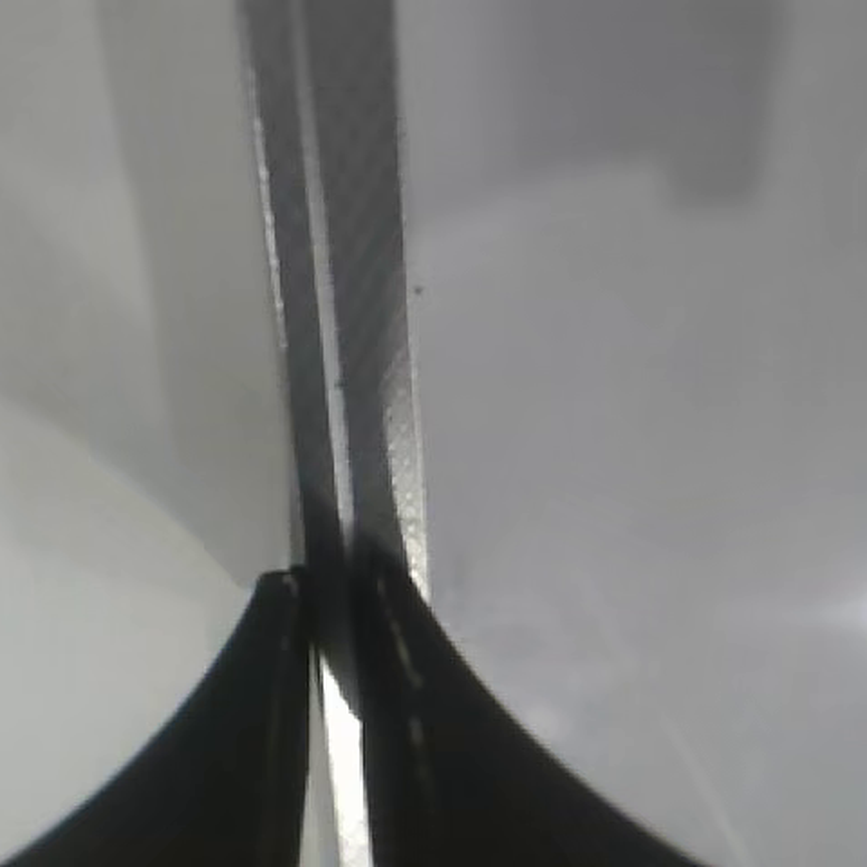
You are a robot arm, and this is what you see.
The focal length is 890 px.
Before approaching the grey frame strip near [356, 362], how far must I move horizontally and vertically to be lined up? A rough figure will do. Tell me briefly. -> Shift 0 centimetres to the right and 4 centimetres up.
By how much should the gripper move forward to bring its tips level with the grey frame strip near [356, 362]? A rough figure will do. Tell me briefly. -> 2 centimetres.
